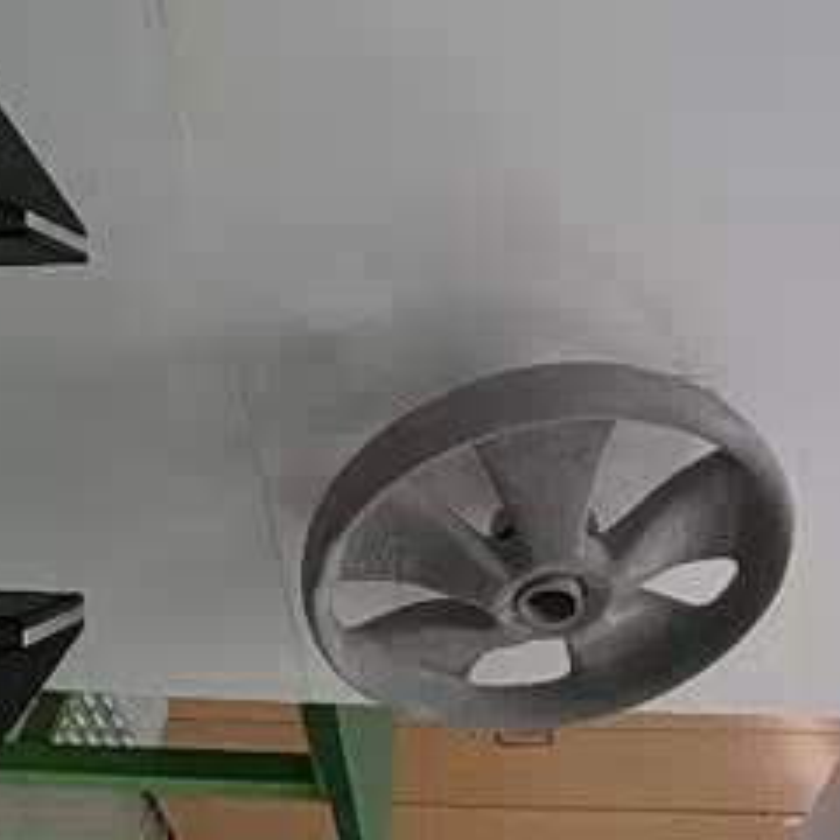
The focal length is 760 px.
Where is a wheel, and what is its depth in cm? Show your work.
Location: (551, 488)
Opposite edges: (306, 546), (789, 546)
Apparent size = 789 − 306 = 483 px
Physical size ≈ 26.6 cm
Distance = focal length × physical size ÷ apparent size = 760 × 26.6 ÷ 483 = 41.9 cm
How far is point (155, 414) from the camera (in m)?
0.521
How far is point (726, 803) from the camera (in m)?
1.534
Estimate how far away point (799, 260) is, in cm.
42.1
